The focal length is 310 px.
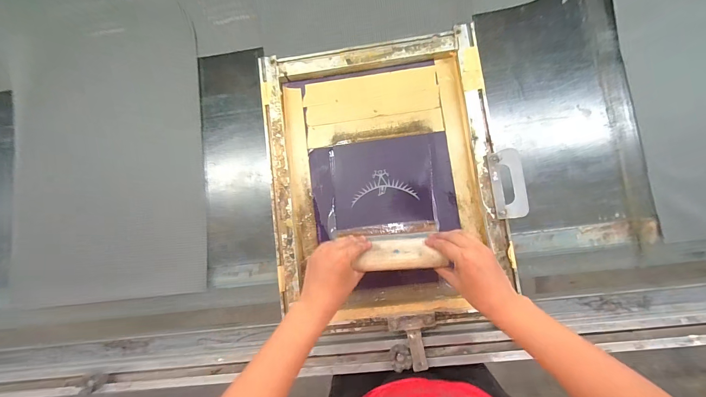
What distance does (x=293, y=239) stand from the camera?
1.887 feet

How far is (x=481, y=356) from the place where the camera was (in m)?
0.534

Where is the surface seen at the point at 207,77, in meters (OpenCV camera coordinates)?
(-0.304, -0.253, 0.646)

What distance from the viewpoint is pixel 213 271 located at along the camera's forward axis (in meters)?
0.601

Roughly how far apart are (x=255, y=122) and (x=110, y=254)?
2.001 ft

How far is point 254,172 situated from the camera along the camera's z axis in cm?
61.9

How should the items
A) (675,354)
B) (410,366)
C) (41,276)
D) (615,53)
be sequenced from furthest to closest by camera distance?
(675,354), (41,276), (615,53), (410,366)

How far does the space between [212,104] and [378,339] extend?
1.851 feet

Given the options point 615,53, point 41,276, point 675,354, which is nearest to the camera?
point 615,53

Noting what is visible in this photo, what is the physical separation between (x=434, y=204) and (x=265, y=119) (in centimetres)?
36.2

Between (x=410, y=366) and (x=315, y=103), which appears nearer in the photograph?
(x=410, y=366)

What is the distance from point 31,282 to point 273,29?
2.503ft

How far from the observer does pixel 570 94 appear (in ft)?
1.878

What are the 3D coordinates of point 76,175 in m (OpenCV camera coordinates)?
(-0.695, -0.057, 0.774)

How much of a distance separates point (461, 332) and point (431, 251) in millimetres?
183

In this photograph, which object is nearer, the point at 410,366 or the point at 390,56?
the point at 410,366

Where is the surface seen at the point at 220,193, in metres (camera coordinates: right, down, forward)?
(-0.263, -0.010, 0.612)

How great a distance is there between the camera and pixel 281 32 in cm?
63.9

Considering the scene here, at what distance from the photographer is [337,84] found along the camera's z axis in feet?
2.010

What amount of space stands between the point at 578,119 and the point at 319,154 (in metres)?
0.483

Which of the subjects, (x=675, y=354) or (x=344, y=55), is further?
(x=675, y=354)

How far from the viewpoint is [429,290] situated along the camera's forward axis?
56.4 centimetres

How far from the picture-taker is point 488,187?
549mm
